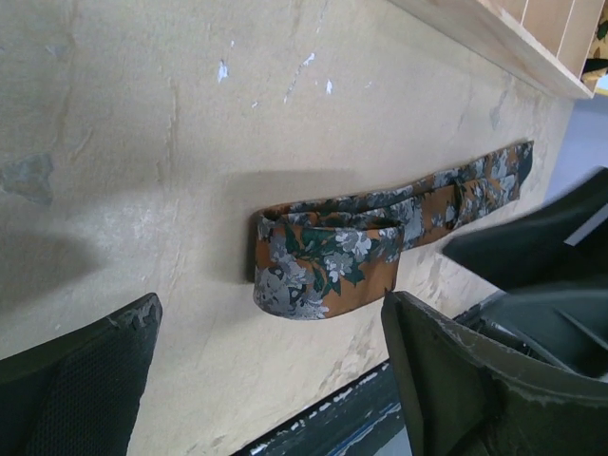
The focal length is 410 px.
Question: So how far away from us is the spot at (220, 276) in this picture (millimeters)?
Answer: 205 millimeters from the camera.

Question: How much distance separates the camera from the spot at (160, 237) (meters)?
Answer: 0.173 meters.

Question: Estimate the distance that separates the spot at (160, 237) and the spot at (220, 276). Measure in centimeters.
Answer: About 4.3 centimeters, straight-line.

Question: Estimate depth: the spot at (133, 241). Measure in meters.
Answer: 0.165 meters.

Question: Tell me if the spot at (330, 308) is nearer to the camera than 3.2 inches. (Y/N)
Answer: N

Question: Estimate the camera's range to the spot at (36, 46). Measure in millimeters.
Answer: It's roughly 122 millimeters from the lens.

